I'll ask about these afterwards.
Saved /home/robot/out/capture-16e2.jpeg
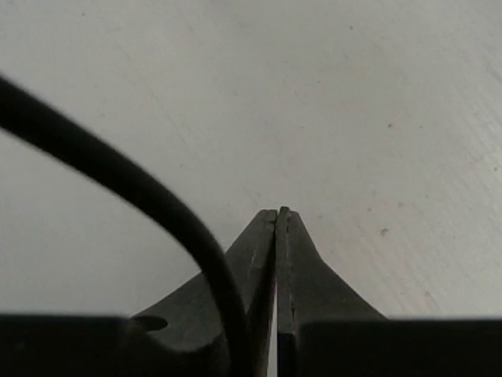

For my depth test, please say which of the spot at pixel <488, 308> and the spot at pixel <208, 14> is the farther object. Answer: spot at pixel <208, 14>
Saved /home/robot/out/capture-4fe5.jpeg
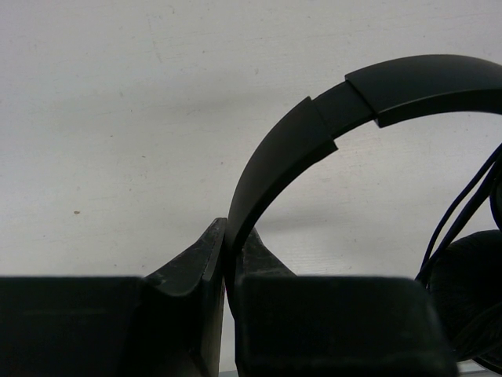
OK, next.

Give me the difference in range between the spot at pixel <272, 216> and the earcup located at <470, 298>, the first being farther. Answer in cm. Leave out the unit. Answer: 22
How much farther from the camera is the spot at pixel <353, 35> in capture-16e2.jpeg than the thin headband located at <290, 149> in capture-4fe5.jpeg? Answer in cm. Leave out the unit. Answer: 13
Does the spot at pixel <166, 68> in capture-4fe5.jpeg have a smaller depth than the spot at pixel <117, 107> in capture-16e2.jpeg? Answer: no
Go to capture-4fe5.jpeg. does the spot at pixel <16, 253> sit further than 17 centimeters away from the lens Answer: yes
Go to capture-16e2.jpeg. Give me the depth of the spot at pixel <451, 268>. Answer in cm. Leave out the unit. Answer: 19
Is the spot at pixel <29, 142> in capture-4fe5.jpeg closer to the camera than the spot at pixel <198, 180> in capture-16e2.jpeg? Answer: no
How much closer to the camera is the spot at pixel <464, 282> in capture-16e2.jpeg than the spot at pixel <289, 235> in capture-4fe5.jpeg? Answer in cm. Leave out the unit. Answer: 17
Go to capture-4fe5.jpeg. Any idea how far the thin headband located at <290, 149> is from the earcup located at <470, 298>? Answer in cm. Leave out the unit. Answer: 13
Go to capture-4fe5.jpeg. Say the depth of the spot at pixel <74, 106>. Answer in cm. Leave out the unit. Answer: 38
